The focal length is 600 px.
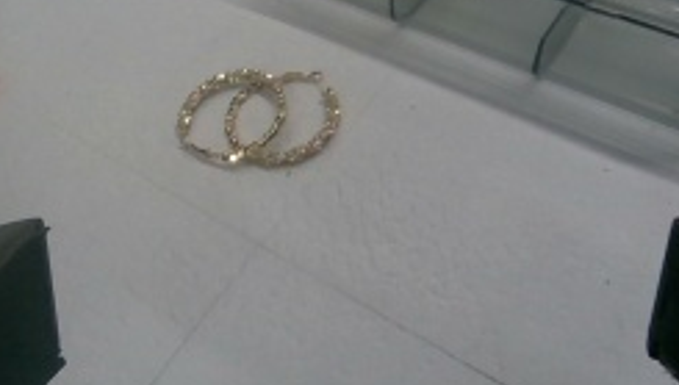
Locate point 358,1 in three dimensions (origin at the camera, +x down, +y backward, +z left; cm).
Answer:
(-7.8, -24.8, -0.8)

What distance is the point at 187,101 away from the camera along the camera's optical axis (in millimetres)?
238

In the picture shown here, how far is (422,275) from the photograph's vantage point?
0.191 meters

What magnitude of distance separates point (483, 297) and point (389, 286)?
0.029 m

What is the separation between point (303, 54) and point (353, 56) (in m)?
0.021

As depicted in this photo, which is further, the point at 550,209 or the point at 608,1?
the point at 608,1

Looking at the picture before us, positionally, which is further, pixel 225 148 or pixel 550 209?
pixel 225 148

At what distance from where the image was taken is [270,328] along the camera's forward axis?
0.186m

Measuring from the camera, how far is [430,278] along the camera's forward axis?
19.1 centimetres

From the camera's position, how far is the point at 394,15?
0.239m

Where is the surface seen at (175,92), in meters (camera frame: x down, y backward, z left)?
(-0.041, -0.243, 0.067)

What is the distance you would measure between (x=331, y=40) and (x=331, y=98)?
3.3 centimetres

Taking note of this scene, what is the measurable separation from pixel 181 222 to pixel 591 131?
146mm

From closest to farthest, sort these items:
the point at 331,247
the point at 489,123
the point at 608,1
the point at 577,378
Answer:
the point at 577,378
the point at 331,247
the point at 489,123
the point at 608,1

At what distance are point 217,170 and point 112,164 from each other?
0.043 metres

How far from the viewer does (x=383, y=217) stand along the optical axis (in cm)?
20.4

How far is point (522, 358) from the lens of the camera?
17.6 cm

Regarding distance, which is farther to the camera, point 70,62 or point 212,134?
point 70,62

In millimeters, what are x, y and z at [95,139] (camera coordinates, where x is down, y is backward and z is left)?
(-21, -234, 97)

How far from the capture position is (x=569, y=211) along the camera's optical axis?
19.9 centimetres

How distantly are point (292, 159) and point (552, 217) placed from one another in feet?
0.296

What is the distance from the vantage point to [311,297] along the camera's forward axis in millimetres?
191

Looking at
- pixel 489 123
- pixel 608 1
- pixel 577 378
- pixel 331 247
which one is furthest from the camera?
pixel 608 1
